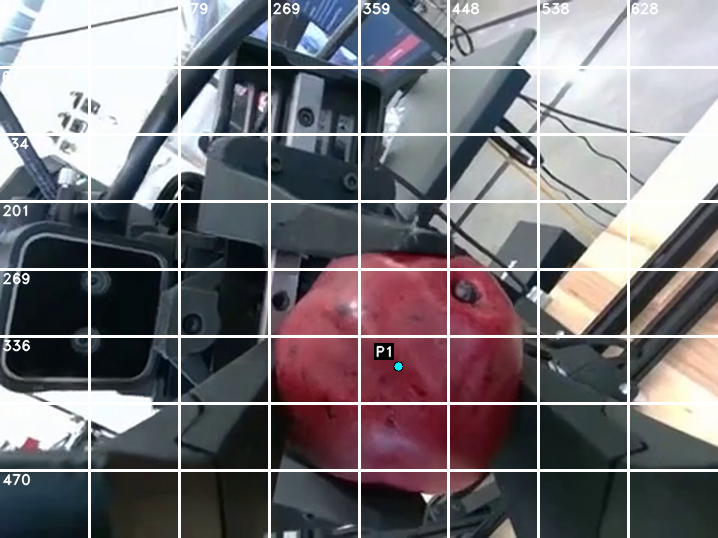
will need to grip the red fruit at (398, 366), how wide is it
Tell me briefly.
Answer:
The red fruit at (398, 366): about 4.2 cm.
